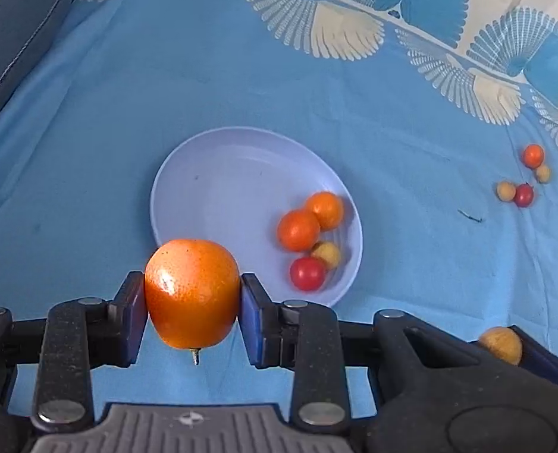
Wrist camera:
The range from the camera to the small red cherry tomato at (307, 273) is 37.5 cm.
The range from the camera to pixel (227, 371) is 33.3 cm.
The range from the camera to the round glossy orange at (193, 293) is 12.6 cm.
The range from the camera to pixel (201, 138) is 40.3 cm.
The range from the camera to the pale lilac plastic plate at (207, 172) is 40.8 cm.
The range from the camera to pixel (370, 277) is 42.3 cm.
